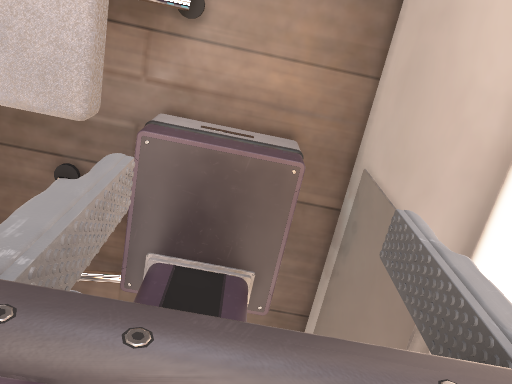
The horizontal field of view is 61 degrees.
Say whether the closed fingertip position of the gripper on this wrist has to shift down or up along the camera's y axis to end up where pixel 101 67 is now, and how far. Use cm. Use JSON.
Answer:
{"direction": "up", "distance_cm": 21.0}

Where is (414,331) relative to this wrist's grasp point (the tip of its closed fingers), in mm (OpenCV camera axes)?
(253, 218, 514)

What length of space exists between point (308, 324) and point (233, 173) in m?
0.660

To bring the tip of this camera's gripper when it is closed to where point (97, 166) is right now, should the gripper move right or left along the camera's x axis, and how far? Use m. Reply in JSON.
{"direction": "left", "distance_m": 0.061}

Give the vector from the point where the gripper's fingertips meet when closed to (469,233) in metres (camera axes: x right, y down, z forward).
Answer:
(0.294, 0.051, 0.418)

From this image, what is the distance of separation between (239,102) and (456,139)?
0.638m

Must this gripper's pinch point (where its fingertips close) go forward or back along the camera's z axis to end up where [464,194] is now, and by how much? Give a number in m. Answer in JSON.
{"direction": "forward", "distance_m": 0.450}

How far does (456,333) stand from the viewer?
0.123 meters

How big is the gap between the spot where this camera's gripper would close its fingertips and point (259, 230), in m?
0.875

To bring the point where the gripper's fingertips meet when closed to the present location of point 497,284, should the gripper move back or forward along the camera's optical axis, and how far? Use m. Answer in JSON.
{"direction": "forward", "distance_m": 0.344}

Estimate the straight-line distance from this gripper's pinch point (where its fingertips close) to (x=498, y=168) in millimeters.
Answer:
495

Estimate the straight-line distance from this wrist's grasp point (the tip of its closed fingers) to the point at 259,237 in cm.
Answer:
88.3

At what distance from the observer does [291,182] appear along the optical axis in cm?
101.2

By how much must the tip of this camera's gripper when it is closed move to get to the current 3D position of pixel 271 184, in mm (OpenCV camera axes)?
(34, -25, 829)

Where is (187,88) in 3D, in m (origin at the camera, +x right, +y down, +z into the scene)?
(-0.186, -0.281, 1.176)

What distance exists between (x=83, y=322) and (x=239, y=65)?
3.755 feet

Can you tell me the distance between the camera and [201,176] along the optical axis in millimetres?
1008

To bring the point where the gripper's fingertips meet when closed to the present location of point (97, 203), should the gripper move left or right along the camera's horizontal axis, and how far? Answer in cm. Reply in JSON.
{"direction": "left", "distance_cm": 5.2}

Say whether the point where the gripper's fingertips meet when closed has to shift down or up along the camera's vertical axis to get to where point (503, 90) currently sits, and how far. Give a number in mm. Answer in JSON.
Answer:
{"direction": "up", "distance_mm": 145}

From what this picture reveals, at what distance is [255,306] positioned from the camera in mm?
1133
